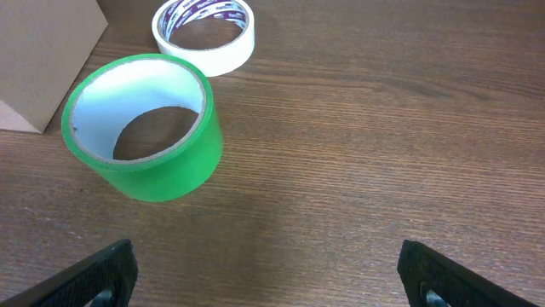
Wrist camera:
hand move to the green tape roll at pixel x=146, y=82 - Left 0.091 m; up 0.034 m; forward 0.132 m
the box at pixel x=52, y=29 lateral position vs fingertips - Left 0.166 m
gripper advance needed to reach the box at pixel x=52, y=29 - 0.155 m
